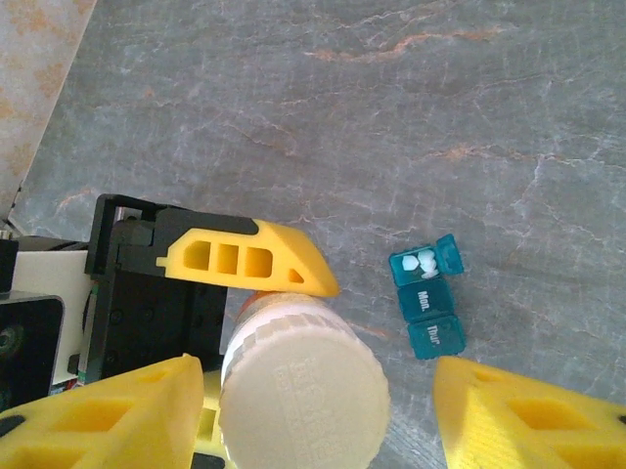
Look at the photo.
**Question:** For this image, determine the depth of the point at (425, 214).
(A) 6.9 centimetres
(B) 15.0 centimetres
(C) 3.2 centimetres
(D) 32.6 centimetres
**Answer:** (D)

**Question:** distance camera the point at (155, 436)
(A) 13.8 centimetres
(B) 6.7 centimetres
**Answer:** (B)

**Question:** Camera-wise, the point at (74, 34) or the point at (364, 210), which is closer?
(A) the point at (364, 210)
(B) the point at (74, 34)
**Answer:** (A)

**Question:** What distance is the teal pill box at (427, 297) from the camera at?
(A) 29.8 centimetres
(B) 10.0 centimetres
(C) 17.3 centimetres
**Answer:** (A)

